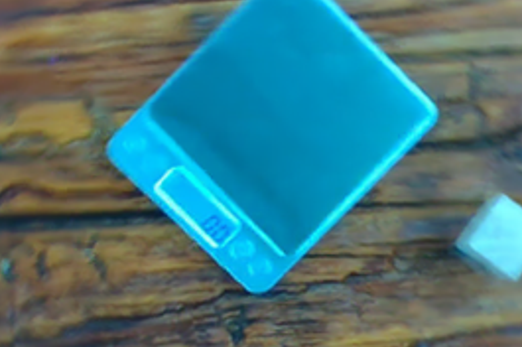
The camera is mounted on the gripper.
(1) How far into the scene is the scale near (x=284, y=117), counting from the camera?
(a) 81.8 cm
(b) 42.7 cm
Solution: b
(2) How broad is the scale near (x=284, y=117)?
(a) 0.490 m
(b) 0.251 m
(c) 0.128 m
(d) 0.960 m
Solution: c
